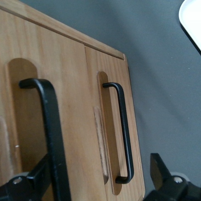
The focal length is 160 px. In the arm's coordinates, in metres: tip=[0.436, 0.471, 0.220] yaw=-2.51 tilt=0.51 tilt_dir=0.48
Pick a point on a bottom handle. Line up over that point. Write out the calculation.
Bottom handle: at (124, 134)
Where the gripper would land: (158, 118)
Offset right in the picture ≈ -0.025 m
Offset up in the picture ≈ -0.008 m
Picture right, in the arm's axes = (cos(yaw), sin(yaw)) = (cos(-2.51), sin(-2.51)) = (-0.807, -0.590)
Picture up, in the arm's axes = (-sin(yaw), cos(yaw)) = (0.590, -0.807)
Move = offset right * picture right + offset up * picture up = -0.025 * (-0.807, -0.590) + (-0.008) * (0.590, -0.807) = (0.015, 0.021) m
Target = tip + move = (0.436, 0.471) + (0.015, 0.021) = (0.451, 0.492) m
Distance to move = sqrt(0.015^2 + 0.021^2) = 0.026 m
Lined up before moving (within 0.02 m)? 0.026 >= 0.02, so no
